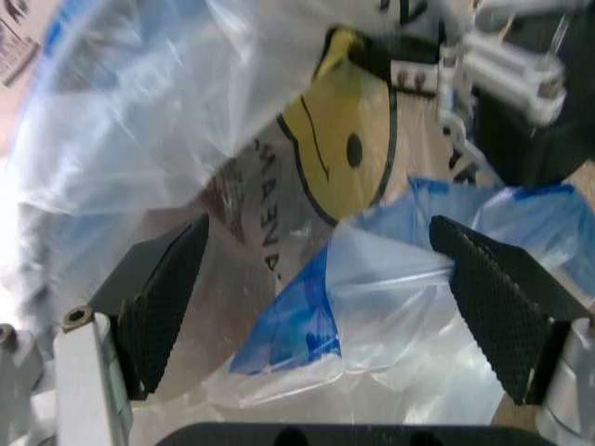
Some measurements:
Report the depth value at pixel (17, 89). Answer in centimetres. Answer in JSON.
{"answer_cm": 25.7}

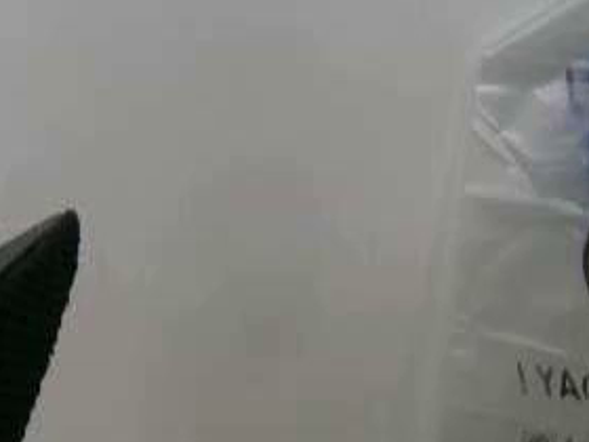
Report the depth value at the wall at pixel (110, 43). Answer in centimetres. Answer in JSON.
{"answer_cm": 44.5}

